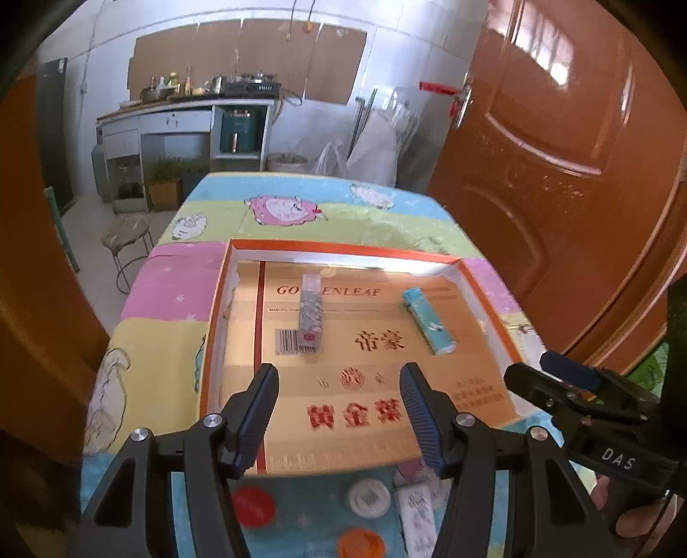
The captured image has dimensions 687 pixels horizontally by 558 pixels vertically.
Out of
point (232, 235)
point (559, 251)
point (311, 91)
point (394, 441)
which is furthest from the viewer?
point (311, 91)

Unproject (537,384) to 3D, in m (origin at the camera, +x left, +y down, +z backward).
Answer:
(-0.111, 0.048, -0.113)

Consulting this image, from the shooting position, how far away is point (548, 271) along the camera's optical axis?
1.654 feet

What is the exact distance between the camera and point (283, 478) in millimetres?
148

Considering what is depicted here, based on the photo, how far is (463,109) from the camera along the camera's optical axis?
27.87 inches

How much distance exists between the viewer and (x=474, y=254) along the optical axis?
1.441 feet

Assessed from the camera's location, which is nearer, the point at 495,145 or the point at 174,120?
the point at 495,145

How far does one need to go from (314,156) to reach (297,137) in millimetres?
202

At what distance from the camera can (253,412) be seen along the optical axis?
0.267 ft

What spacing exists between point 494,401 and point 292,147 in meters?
1.99

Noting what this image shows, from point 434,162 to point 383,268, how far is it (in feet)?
4.32

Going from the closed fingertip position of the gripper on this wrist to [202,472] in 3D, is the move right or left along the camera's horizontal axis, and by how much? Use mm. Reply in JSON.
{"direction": "left", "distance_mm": 36}

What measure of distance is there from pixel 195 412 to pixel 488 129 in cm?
99.1

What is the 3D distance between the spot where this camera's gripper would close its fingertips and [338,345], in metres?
0.10

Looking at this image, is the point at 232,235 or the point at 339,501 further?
the point at 232,235

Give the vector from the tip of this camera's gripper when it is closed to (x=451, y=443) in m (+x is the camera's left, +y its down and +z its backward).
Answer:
(-0.034, 0.010, 0.063)

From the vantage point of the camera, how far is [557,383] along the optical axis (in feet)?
0.34

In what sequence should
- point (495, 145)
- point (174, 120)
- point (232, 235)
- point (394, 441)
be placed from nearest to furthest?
1. point (394, 441)
2. point (232, 235)
3. point (495, 145)
4. point (174, 120)

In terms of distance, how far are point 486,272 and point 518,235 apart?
1.080 ft

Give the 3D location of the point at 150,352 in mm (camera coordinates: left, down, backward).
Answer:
(165, 45, -182)

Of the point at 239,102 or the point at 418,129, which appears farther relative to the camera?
the point at 418,129

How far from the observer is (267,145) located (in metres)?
1.41

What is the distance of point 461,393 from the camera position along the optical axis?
22.4 cm

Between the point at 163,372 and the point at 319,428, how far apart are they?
0.13 meters

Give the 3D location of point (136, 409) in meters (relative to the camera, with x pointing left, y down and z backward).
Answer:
(0.159, 0.085, -0.146)

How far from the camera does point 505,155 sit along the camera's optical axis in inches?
23.16

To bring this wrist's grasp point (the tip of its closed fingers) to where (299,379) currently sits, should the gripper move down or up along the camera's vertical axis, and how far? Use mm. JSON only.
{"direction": "down", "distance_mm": 29}
